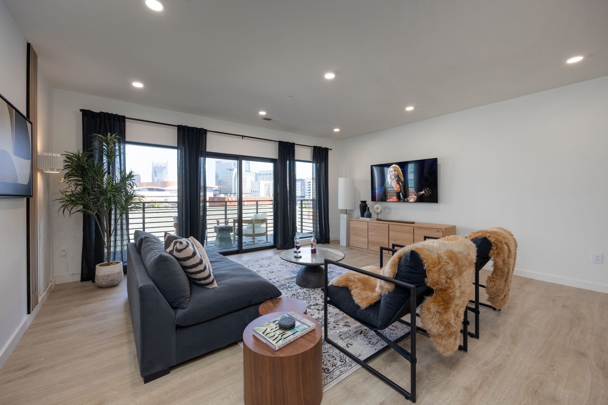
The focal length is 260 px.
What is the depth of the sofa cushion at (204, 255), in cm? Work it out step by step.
Endpoints: (189, 237), (212, 272)
Real size ≈ 43.6 cm
Size in pixels = sqrt((212 - 189)^2 + (272 - 237)^2) = 42 px
Depth = focal length * real size / size in pixels = 260 * 43.6 / 42 = 269.9 cm
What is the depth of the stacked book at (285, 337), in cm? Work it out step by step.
Endpoints: (263, 342), (309, 319)
Real size ≈ 28.4 cm
Size in pixels = sqrt((309 - 263)^2 + (342 - 319)^2) = 51 px
Depth = focal length * real size / size in pixels = 260 * 28.4 / 51 = 144.8 cm
